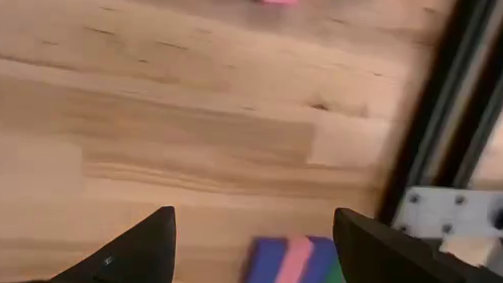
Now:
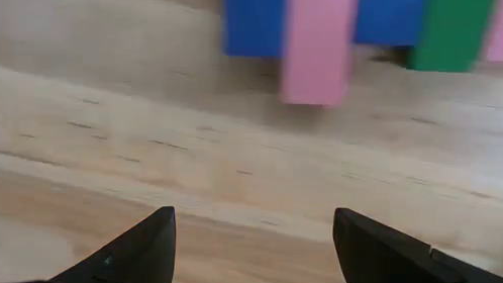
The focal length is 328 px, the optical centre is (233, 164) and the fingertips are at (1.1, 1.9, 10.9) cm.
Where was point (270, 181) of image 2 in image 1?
[248, 72]
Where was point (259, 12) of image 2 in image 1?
out of view
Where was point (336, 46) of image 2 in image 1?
out of view
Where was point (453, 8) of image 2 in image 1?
out of view
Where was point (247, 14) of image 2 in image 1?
out of view
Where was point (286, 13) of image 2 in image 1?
out of view
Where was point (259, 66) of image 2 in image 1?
out of view
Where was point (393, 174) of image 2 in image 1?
[326, 62]
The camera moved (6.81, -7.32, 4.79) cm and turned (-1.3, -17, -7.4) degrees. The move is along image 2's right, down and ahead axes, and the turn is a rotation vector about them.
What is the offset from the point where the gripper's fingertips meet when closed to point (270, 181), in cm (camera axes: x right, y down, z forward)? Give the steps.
Match in image 1: (248, 72)
Lens distortion: small
Without the rotation = (248, 72) rotated by (1.3, 17, 7.4) degrees = (364, 67)
Shift in y = 67 - 181 = -114 px
Pixels from centre = 67 - 164 = -97 px
Depth = (focal length · move down - pixels from centre · move ahead) / shift = (328 · (-7.32) - (-97) · 4.79) / (-114) = (-2400.96 - (-464.63)) / (-114) = -1936.33 / (-114) = 17.0 cm
Right of the camera = (x - centre x) · depth / focal length = (270 - 233) · 17.0 / 328 = 1.9 cm
Down from the camera = (y - centre y) · depth / focal length = (181 - 164) · 17.0 / 328 = 0.9 cm
Offset = (right, down, depth) - fingertips = (1.9, 0.9, 17.0) - (1.1, 1.9, 10.9) = (0.8, -1.0, 6.1) cm
Would closing now pinch that exact spot? no
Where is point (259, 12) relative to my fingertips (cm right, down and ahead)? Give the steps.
Match in image 1: out of view, so can't triangulate
Estimated depth ≈ 12.7 cm
Right of the camera = (x - centre x) · depth / focal length = (259 - 233) · 12.7 / 328 = 1.0 cm
Down from the camera = (y - centre y) · depth / focal length = (12 - 164) · 12.7 / 328 = -5.9 cm
Offset = (right, down, depth) - fingertips = (1.0, -5.9, 12.7) - (1.1, 1.9, 10.9) = (-0.1, -7.8, 1.8) cm
Would closing now pinch that exact spot? no
